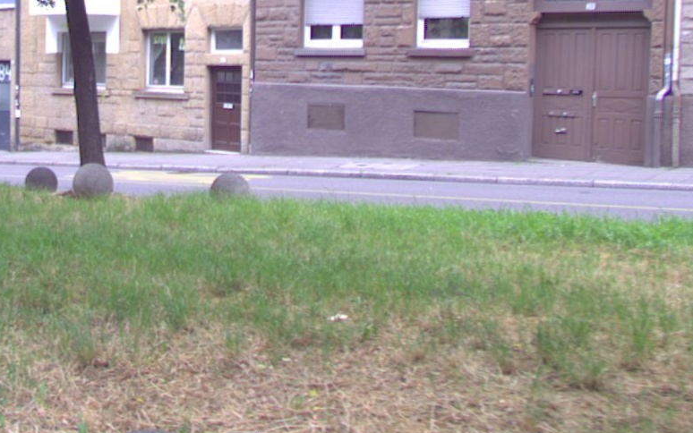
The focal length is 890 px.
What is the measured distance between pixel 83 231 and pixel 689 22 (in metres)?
13.2

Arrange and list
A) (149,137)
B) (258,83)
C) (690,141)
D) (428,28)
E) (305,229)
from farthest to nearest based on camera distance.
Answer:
(149,137) > (258,83) > (428,28) > (690,141) > (305,229)

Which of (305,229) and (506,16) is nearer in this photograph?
(305,229)

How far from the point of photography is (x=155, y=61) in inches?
930

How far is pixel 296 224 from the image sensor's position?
7629 millimetres

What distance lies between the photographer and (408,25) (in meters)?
19.3

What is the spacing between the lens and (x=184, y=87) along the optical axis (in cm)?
2224

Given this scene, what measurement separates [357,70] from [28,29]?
1091cm

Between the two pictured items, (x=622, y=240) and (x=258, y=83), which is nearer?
(x=622, y=240)

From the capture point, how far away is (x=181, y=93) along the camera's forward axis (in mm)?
22600

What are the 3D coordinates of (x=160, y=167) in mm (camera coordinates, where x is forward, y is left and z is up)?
(19758, 4128, 1006)

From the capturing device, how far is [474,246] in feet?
20.9

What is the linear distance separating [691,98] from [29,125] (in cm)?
1724

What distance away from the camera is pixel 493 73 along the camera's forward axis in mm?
18575

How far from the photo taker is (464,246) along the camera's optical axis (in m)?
6.49

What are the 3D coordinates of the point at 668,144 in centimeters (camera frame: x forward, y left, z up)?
(1726, -547, 130)

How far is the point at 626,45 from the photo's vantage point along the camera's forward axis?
17751mm

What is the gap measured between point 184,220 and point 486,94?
11716 millimetres

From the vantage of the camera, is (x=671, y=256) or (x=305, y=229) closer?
(x=671, y=256)

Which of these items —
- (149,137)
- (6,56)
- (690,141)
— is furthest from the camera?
(6,56)

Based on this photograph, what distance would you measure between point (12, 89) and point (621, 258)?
22.6 metres

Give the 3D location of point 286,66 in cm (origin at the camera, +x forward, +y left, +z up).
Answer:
(2082, 137, 337)

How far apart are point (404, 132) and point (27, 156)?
37.0 feet
